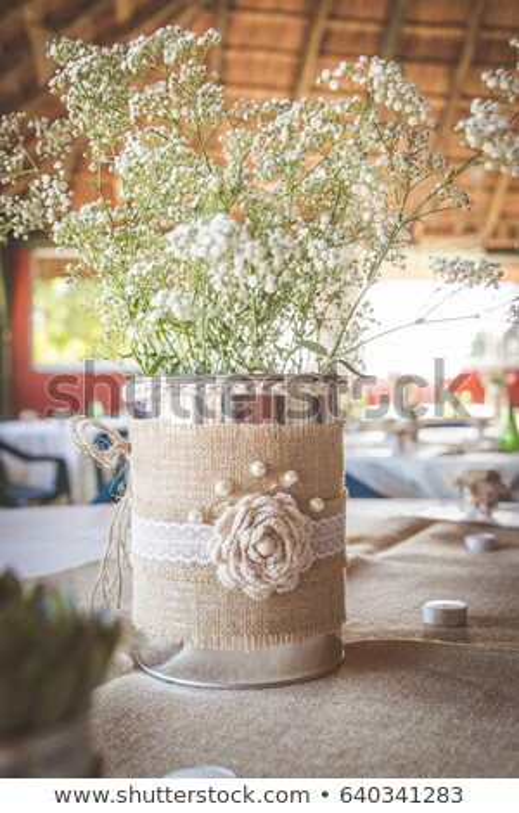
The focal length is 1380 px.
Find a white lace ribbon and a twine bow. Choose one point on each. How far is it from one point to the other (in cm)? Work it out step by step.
White lace ribbon: at (205, 538), depth ≈ 93.7 cm
Twine bow: at (123, 504), depth ≈ 106.0 cm
Offset in the image plane ≈ 6.9 cm
Depth offset = 106.0 − 93.7 = 12.3 cm
Distance = √(offset in the image plane² + depth offset²) = √(6.9² + 12.3²) = 14.1 cm
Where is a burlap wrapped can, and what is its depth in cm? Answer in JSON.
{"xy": [237, 528], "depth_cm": 92.4}
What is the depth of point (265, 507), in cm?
92.4
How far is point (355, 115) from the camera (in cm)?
101.8
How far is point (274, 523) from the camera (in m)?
0.922
